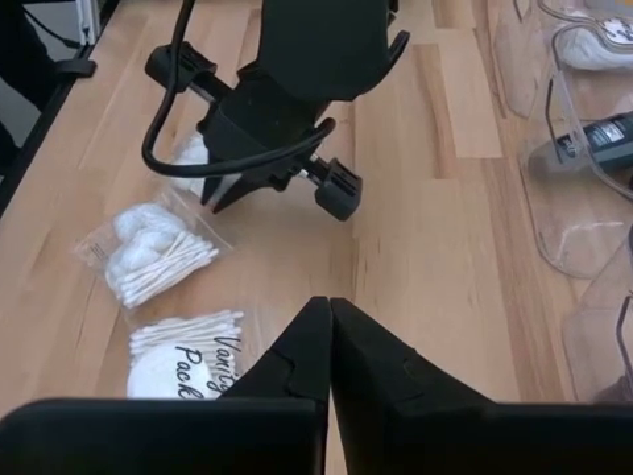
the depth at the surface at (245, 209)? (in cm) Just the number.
37.8
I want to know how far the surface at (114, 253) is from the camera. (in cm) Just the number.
33.5
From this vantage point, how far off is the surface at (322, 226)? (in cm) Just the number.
36.5
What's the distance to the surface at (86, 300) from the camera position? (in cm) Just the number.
33.6
